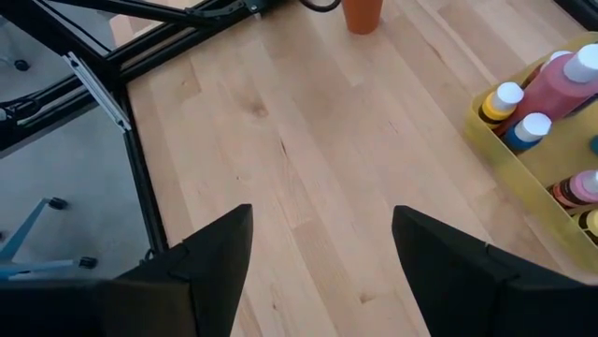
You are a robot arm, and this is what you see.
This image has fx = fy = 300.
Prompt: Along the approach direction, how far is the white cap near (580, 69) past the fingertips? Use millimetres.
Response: Approximately 196mm.

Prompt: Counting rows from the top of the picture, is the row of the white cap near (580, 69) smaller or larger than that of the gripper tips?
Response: The row number is smaller for the white cap near (580, 69).

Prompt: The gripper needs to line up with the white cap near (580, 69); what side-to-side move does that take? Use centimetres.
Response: I'd say 25.0cm to the right.

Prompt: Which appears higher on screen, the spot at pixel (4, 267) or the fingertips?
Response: In the picture, the fingertips appear higher than the spot at pixel (4, 267).

